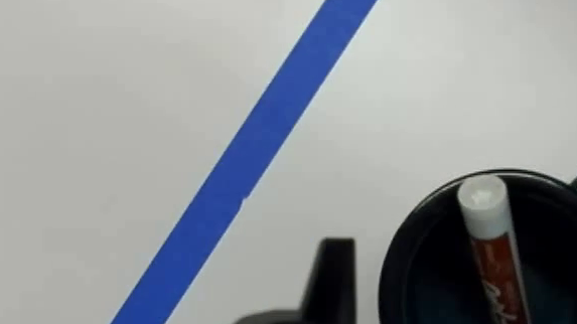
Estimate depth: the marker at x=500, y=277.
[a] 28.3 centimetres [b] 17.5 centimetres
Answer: a
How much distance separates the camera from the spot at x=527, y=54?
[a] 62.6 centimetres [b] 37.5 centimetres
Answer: b
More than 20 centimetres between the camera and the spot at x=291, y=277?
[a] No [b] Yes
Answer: b
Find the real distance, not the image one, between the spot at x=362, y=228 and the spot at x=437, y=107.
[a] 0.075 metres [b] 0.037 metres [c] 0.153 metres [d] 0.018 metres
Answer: a
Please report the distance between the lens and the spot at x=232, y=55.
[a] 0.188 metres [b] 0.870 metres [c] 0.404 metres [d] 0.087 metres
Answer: c
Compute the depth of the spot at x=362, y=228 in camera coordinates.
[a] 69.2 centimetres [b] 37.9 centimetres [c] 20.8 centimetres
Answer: b
